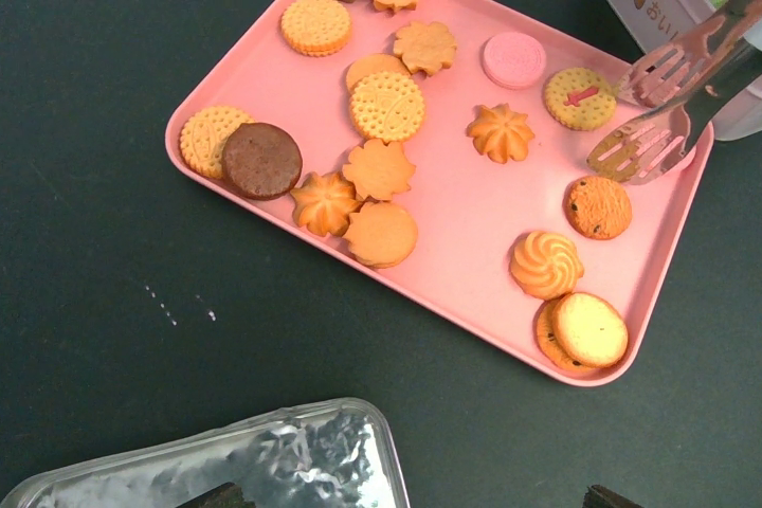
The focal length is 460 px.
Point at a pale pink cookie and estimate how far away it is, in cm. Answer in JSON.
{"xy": [513, 58], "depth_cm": 31.7}
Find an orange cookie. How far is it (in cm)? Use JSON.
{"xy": [598, 203], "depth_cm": 28.1}
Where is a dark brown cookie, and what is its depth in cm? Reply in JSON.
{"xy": [261, 152], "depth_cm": 26.1}
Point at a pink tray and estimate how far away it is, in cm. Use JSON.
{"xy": [476, 201], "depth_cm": 28.5}
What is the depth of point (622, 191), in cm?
28.6
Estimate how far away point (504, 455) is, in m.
0.240
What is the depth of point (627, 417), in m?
0.249
